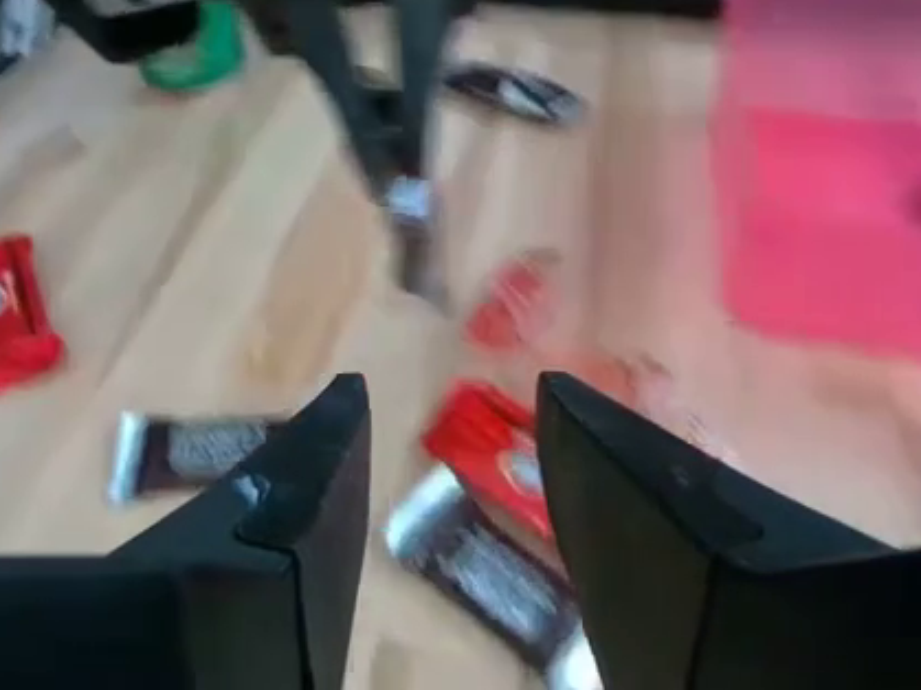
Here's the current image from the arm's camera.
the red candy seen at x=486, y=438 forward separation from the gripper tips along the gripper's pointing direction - 12 centimetres
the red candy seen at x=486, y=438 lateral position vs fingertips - right: 2 centimetres
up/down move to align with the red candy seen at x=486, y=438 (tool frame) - down: 8 centimetres
